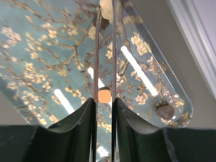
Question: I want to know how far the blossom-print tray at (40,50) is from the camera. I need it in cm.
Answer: 25.7

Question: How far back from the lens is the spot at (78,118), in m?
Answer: 0.087

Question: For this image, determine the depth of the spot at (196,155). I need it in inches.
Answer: 1.2

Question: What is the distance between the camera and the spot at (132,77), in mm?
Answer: 257

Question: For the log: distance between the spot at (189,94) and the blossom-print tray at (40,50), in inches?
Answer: 12.1

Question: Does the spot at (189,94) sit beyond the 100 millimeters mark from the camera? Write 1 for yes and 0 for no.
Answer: 1

